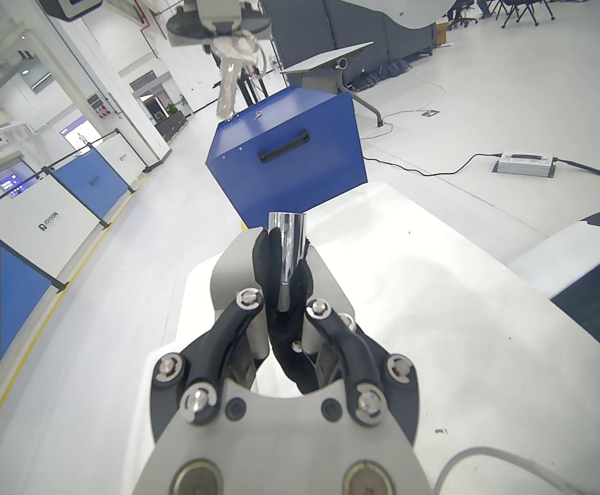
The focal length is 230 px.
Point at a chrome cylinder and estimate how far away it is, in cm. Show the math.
Pixel: (287, 241)
Endpoints: (287, 212), (287, 310)
Size in pixels = 310 - 212 = 98 px
Real size ≈ 4.8 cm
Depth = focal length × real size / size in pixels = 230 × 4.8 / 98 = 11.3 cm
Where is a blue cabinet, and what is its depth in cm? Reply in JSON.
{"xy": [290, 164], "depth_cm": 61.0}
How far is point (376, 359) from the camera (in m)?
0.076
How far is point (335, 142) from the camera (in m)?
0.598
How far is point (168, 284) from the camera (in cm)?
175.8
